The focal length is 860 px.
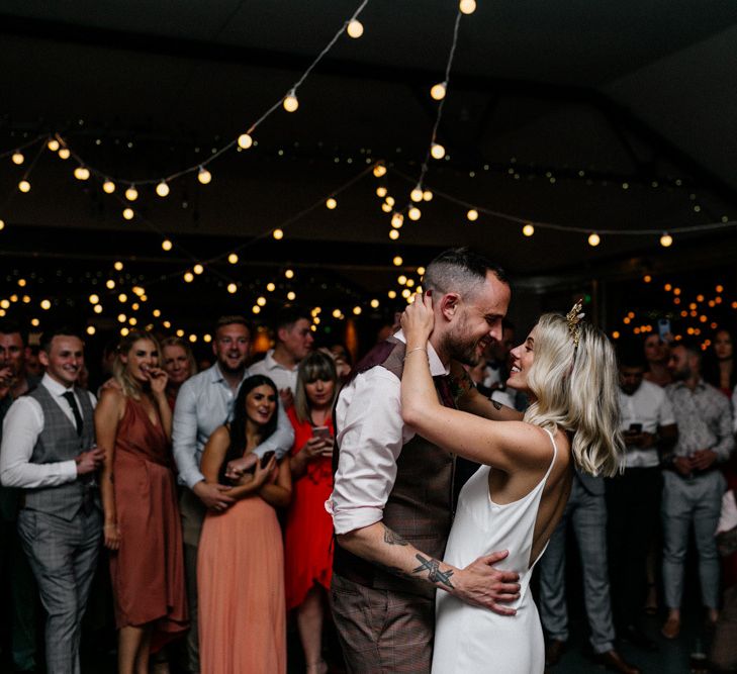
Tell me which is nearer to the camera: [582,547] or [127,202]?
[582,547]

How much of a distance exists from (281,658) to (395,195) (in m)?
6.21

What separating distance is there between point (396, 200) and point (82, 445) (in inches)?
238

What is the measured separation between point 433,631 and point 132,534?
206 centimetres

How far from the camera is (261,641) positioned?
135 inches

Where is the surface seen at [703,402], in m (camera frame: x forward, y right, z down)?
(4.73, 1.84, 0.36)

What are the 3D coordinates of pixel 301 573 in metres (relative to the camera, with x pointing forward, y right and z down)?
(3.83, -0.30, 1.05)

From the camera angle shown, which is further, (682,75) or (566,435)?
(682,75)

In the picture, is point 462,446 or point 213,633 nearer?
point 462,446

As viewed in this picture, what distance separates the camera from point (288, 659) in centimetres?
428

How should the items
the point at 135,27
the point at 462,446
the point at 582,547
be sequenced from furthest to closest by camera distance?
1. the point at 135,27
2. the point at 582,547
3. the point at 462,446

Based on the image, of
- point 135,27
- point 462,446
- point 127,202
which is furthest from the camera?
point 127,202

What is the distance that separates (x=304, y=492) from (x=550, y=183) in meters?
5.58

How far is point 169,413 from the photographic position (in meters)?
3.97

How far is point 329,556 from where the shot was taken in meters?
3.71

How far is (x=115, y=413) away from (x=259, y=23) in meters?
2.83

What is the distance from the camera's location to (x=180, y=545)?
380cm

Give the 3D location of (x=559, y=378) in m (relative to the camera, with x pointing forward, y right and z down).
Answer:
(1.97, 0.44, 0.09)

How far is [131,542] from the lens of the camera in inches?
143

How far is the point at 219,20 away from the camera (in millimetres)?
5246

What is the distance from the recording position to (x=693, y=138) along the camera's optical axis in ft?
22.7

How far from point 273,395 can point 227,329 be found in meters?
0.63

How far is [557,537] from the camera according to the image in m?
4.23
